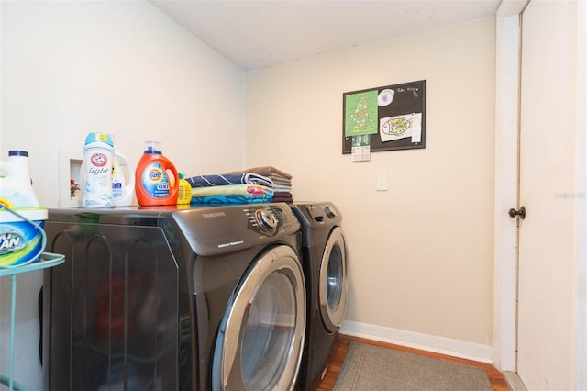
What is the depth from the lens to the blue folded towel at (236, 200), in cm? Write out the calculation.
Edge pixels: (190, 201), (271, 199)
Physical size across the view ~ 38.2 cm
Apparent size = sqrt((271 - 190)**2 + (201 - 199)**2) = 81 px
Focal length ~ 270 px
Distance from the camera = focal length * physical size / apparent size = 270 * 38.2 / 81 = 127.3 cm
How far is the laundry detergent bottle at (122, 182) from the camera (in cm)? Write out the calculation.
Edge pixels: (121, 153), (121, 207)
Physical size across the view ~ 21.3 cm
Apparent size = 207 - 153 = 54 px
Distance from the camera = focal length * physical size / apparent size = 270 * 21.3 / 54 = 106.5 cm
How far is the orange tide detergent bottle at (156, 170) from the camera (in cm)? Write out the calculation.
Edge pixels: (153, 141), (153, 206)
Physical size across the view ~ 25.6 cm
Apparent size = 206 - 141 = 65 px
Distance from the camera = focal length * physical size / apparent size = 270 * 25.6 / 65 = 106.3 cm
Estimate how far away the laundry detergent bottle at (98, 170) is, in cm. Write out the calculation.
Edge pixels: (99, 132), (96, 208)
Physical size across the view ~ 26.7 cm
Apparent size = sqrt((99 - 96)**2 + (208 - 132)**2) = 76 px
Distance from the camera = focal length * physical size / apparent size = 270 * 26.7 / 76 = 94.9 cm
